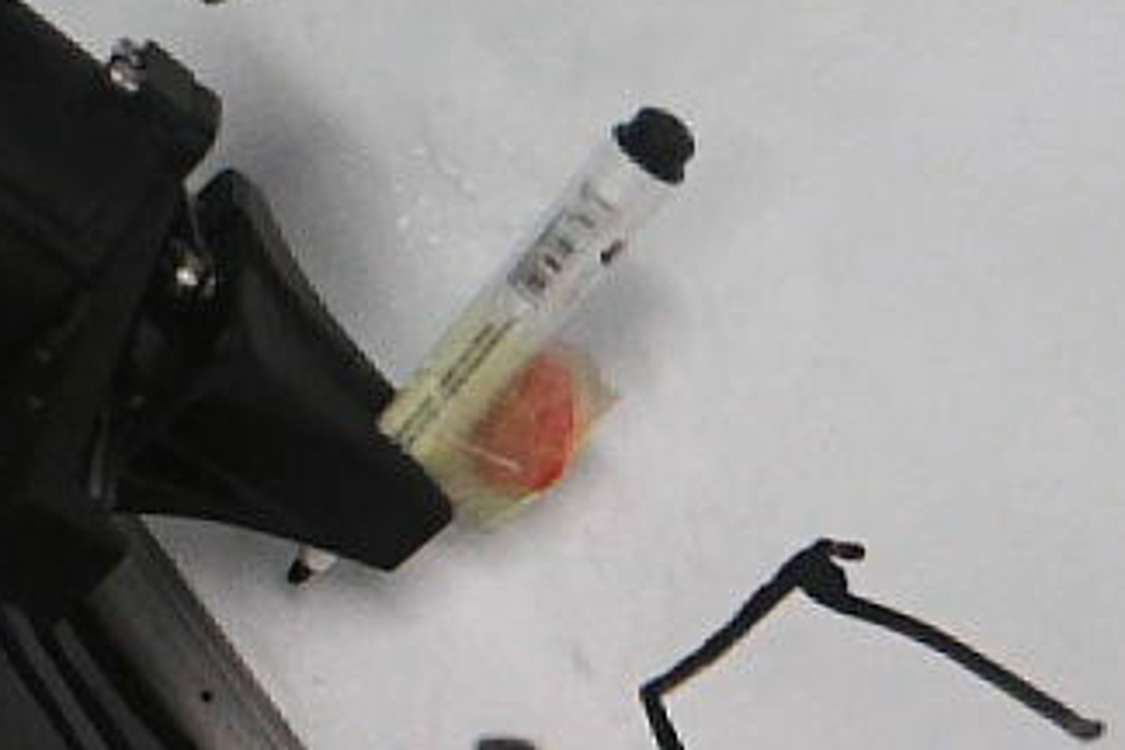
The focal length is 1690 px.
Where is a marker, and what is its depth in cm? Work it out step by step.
Position in the image: (633, 171)
Opposite edges: (419, 459), (662, 112)
Size in the image = √((662 − 419)² + (459 − 112)²) = 424 px
Physical size ≈ 8.2 cm
Distance = focal length × physical size ÷ size in the image = 1690 × 8.2 ÷ 424 = 32.7 cm
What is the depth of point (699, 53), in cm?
35.6
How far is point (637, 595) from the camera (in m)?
0.349
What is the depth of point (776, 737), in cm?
32.9
